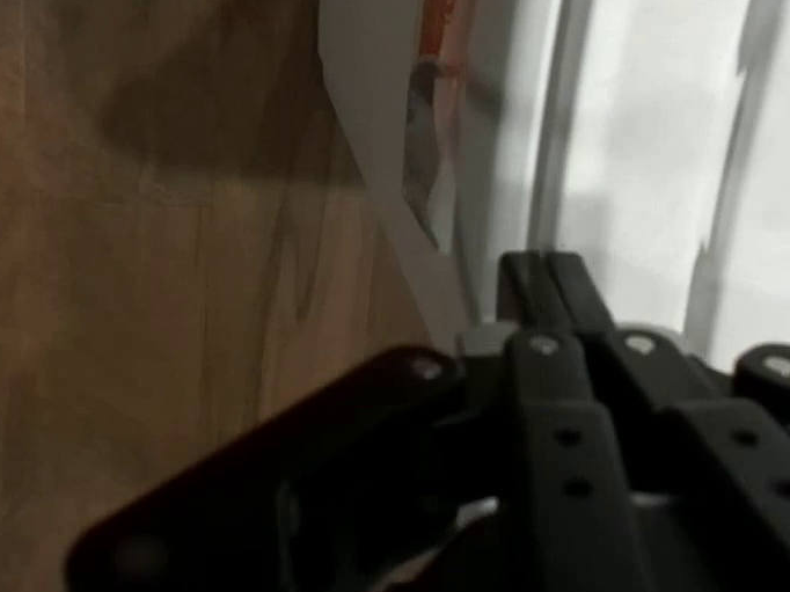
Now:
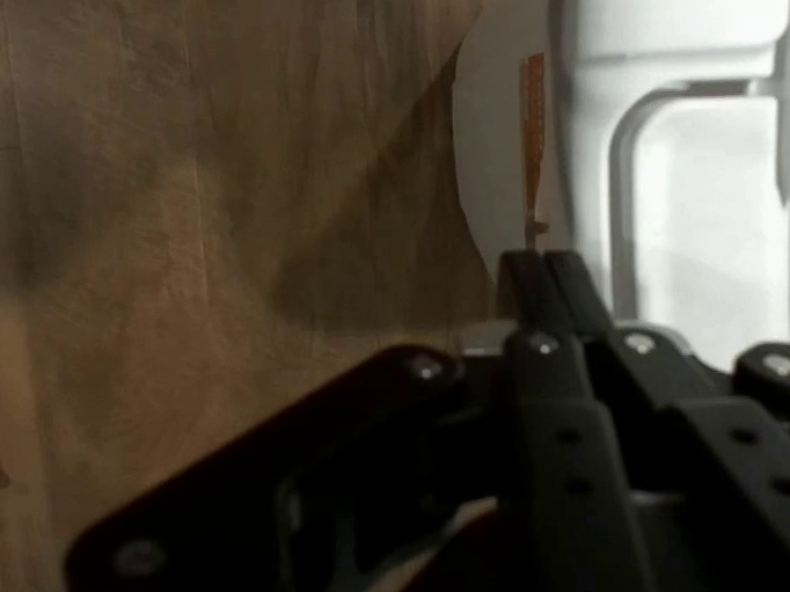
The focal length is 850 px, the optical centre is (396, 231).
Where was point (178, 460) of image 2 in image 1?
out of view
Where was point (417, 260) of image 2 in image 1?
[265, 104]
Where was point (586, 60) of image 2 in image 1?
out of view
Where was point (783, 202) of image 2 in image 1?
[740, 69]
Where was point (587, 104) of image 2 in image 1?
out of view
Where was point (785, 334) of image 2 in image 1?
[709, 213]
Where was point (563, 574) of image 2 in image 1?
on the gripper
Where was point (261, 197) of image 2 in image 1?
[98, 7]
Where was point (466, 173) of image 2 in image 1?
[330, 18]
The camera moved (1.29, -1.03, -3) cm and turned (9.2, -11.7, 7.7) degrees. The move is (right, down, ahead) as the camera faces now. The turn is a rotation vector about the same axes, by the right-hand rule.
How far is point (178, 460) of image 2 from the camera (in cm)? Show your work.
Match in image 1: out of view, so can't triangulate
Depth by eye ≈ 79.4 cm
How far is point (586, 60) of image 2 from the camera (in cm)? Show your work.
Match in image 1: out of view, so can't triangulate
Depth by eye ≈ 18.8 cm
